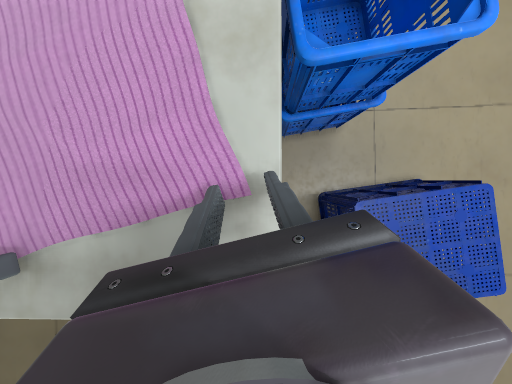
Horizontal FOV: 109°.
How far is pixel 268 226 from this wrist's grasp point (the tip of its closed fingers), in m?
0.053

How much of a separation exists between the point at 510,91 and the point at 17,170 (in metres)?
1.661

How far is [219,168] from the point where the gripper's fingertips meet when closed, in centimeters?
4.1

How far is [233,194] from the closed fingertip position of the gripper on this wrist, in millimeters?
24

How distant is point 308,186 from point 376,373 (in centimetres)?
88.9

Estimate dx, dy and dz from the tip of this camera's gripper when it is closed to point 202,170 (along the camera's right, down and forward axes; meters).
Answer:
(-0.047, -0.021, 0.020)

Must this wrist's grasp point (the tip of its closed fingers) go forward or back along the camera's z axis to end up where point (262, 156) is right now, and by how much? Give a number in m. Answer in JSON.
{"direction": "forward", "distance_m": 0.020}

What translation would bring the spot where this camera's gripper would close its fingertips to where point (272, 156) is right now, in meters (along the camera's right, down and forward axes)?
(0.030, -0.036, 0.019)

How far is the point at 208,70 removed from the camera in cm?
20.5

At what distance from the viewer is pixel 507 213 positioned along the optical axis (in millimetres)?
871

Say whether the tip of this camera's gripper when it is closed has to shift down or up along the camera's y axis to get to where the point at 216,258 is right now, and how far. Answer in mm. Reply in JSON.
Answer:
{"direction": "down", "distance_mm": 28}

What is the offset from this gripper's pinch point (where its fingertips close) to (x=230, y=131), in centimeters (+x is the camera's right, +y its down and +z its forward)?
(-1.6, -6.4, 2.0)

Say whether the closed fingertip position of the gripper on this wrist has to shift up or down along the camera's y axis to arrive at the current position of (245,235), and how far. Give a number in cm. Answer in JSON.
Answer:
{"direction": "down", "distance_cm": 5.1}

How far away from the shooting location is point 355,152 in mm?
883

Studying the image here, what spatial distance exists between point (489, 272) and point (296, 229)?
36.72 inches

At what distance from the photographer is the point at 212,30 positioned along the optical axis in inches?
8.04

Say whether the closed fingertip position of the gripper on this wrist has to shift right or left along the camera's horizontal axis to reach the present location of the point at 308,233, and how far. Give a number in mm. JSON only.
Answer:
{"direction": "right", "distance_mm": 32}

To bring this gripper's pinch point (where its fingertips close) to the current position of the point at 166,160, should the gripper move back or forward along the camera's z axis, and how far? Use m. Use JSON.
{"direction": "forward", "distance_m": 0.020}

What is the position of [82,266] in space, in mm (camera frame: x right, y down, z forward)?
(-198, 85, 211)

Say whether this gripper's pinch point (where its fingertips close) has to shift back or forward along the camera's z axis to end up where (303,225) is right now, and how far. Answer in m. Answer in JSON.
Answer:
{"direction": "back", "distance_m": 0.111}
